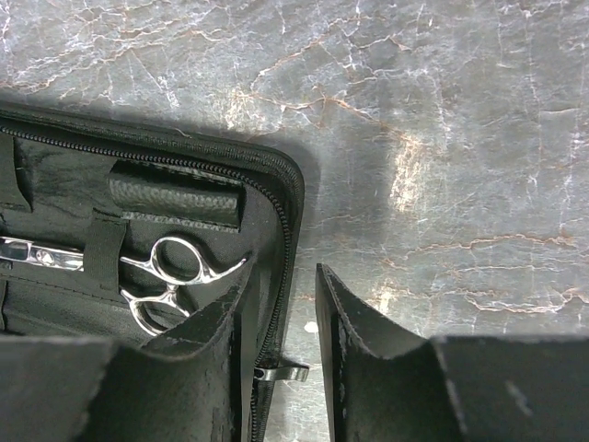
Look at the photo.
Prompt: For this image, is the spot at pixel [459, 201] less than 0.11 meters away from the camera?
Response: Nope.

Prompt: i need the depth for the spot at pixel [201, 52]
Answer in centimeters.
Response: About 14.2 centimeters from the camera.

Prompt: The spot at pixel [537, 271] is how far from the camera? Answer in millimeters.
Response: The spot at pixel [537, 271] sits about 147 millimeters away.

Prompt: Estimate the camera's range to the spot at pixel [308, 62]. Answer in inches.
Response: It's roughly 5.4 inches from the lens.

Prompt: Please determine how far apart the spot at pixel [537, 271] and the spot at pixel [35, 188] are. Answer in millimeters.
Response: Close to 220 millimeters.

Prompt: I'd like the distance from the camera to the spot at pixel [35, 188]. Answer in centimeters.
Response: The depth is 16.0 centimeters.

